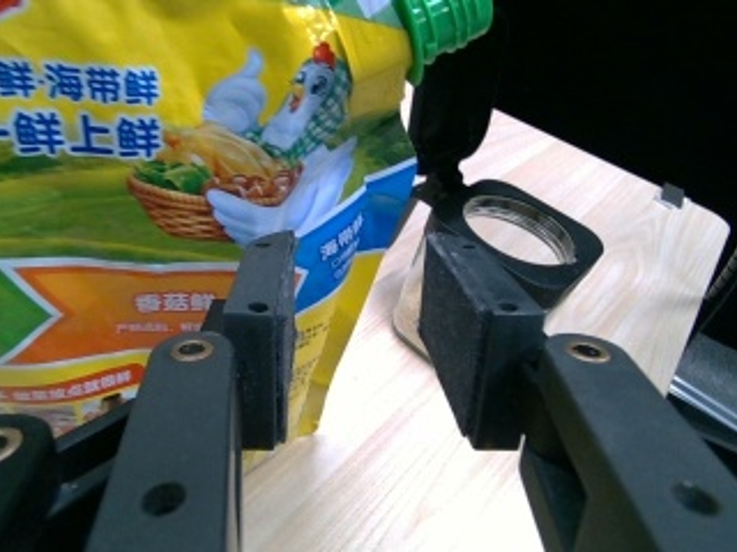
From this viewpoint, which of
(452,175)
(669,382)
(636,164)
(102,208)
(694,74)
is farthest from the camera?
(636,164)

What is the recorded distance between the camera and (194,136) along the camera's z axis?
100 millimetres

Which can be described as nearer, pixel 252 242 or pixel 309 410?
pixel 252 242

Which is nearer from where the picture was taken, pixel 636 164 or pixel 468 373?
pixel 468 373

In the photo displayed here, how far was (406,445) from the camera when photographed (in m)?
0.241

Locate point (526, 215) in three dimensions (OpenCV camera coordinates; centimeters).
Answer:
(8.6, -3.3, 28.1)

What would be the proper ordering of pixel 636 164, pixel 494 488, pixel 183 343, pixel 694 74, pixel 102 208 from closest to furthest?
1. pixel 183 343
2. pixel 102 208
3. pixel 494 488
4. pixel 694 74
5. pixel 636 164

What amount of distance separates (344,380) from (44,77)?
0.665ft

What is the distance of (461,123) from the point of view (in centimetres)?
25.3

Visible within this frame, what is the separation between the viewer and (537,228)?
28.0 centimetres

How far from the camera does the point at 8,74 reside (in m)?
0.083

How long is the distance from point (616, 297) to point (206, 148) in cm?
35.2

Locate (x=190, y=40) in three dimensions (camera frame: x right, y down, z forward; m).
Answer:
(-0.035, -0.046, 0.094)

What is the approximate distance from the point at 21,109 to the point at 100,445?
0.064 metres

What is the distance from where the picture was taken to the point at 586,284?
38.3 cm

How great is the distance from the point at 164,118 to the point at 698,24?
3.838 feet

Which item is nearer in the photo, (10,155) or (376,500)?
(10,155)

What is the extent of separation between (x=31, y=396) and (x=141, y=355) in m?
0.026

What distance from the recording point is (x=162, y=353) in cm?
6.8

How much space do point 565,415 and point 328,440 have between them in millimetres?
183

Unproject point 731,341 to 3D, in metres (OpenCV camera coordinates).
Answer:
(0.914, 0.166, 1.337)

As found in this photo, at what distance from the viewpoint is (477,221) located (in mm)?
273

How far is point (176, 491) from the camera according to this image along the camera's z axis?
49 millimetres
